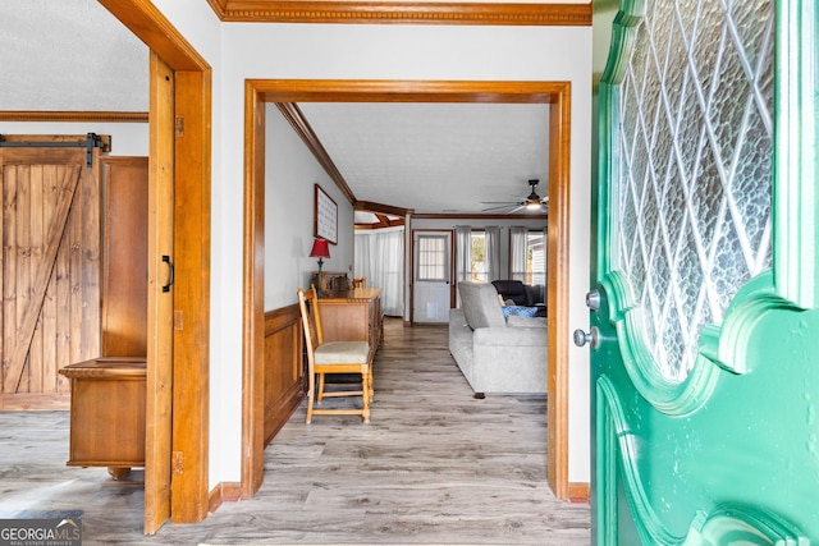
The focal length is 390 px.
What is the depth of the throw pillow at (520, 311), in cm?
449.6
